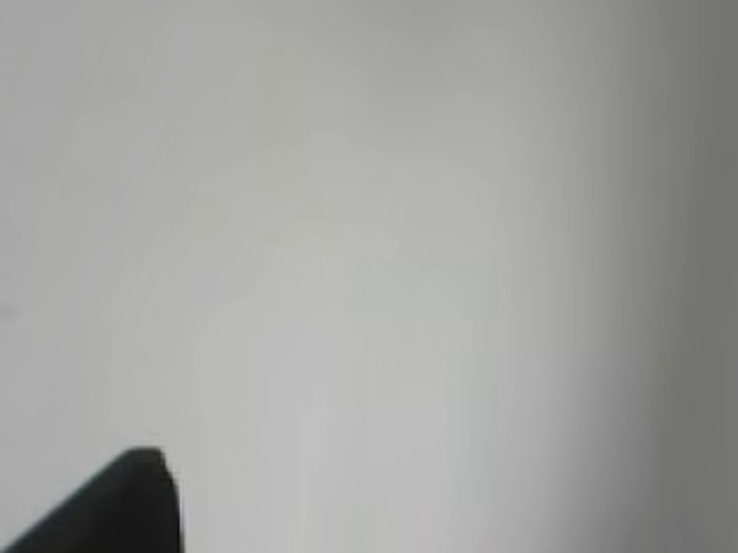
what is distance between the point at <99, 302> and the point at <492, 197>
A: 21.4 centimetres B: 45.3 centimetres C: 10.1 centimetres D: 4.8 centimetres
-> C
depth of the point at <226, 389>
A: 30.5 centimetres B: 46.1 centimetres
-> A
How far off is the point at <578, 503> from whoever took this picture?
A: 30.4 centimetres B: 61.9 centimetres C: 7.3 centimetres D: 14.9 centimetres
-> A
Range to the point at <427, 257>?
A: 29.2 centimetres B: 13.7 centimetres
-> A
